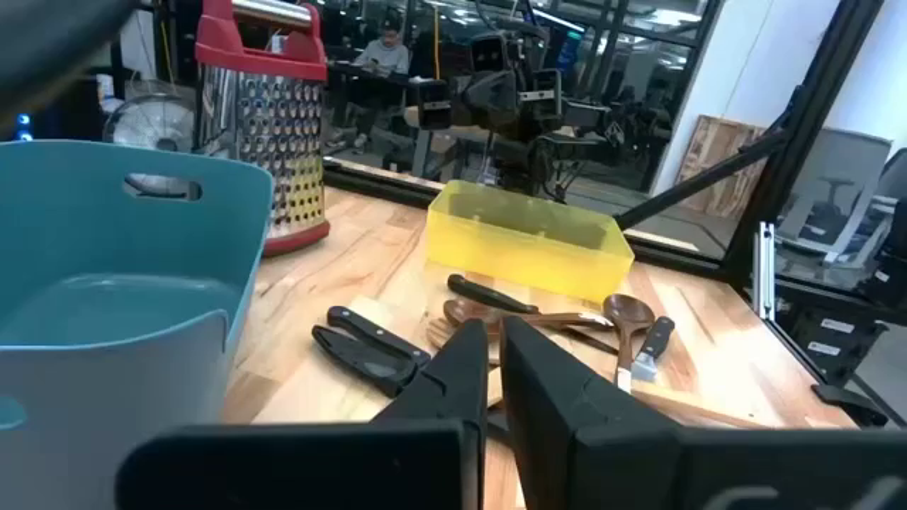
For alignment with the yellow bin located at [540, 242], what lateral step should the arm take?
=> right: 8.8 cm
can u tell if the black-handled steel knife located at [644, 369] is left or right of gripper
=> right
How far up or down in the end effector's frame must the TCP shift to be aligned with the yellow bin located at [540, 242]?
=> down: 11.3 cm
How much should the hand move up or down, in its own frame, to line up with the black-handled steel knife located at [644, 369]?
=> down: 18.7 cm
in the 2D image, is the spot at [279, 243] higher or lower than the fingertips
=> higher
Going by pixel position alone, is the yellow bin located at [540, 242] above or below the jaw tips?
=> above
